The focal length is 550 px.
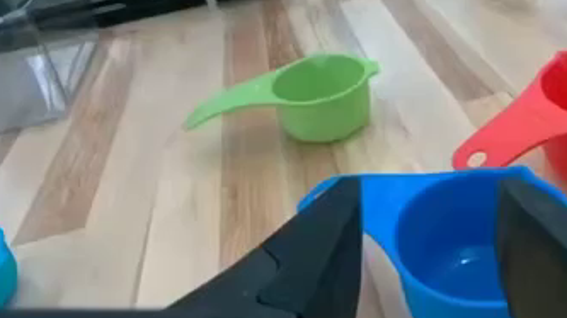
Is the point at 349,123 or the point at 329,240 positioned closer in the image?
the point at 329,240

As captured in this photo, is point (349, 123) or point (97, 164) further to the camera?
point (97, 164)

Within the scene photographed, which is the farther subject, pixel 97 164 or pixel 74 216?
pixel 97 164

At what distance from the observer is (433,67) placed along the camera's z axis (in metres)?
0.421

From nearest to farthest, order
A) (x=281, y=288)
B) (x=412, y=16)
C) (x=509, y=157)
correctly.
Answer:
(x=281, y=288) < (x=509, y=157) < (x=412, y=16)

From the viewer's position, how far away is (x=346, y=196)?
96mm

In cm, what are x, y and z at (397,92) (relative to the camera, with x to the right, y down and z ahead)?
(8.6, -5.0, 40.4)

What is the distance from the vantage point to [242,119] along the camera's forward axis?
43.0 cm

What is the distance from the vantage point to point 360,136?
1.213 ft

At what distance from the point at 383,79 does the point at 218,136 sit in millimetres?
134

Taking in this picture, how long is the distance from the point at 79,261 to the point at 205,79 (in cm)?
21.2

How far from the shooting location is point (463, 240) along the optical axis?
0.258 m

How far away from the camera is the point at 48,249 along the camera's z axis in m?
0.363

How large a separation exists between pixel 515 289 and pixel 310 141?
29.4 centimetres

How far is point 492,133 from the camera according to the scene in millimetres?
264

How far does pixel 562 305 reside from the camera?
7.0cm

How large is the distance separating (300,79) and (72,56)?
284 millimetres

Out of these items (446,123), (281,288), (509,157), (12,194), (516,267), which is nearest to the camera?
(281,288)

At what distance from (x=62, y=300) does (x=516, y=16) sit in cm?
40.3

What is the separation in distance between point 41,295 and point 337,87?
21.6 centimetres

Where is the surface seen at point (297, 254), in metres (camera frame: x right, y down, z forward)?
(0.002, 0.012, 0.074)

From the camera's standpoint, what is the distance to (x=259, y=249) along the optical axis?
0.077m

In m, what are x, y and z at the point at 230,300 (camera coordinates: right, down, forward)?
(-0.005, 0.015, 0.064)
